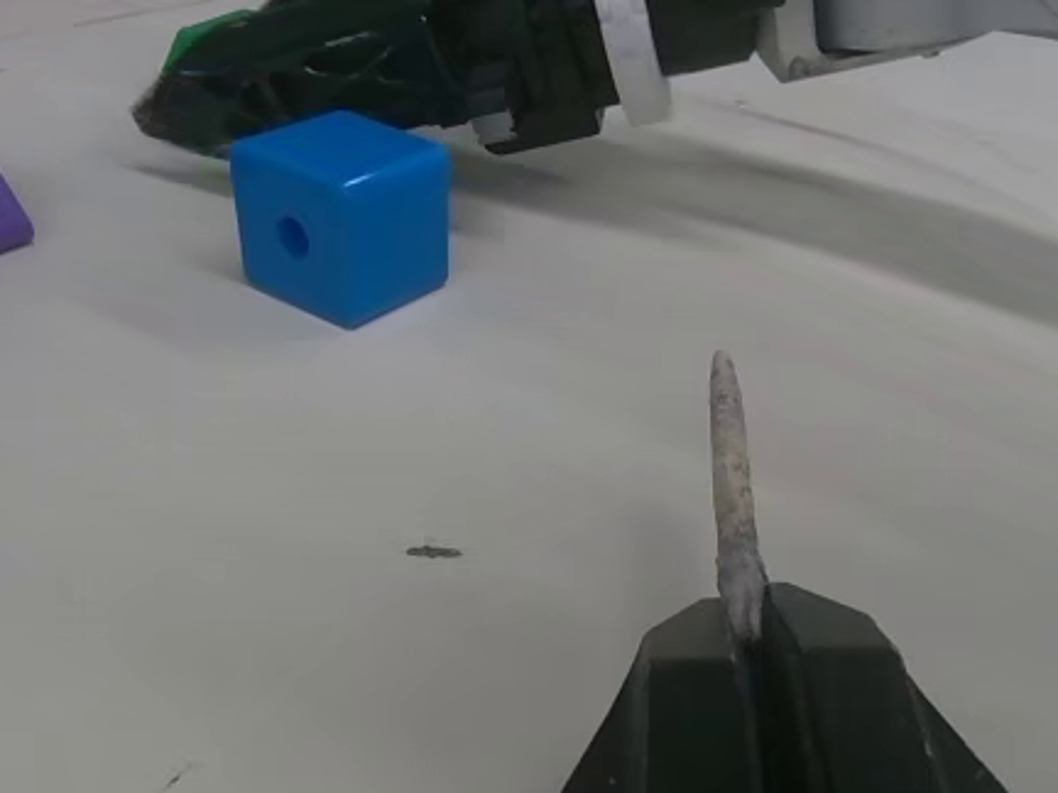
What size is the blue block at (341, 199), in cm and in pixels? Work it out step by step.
Actual size ≈ 4.2 cm
Endpoints: (341, 113), (341, 326)
Size in pixels = 326 − 113 = 213 px
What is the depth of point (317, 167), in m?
0.169
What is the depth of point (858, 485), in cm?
16.6
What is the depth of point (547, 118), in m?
0.226
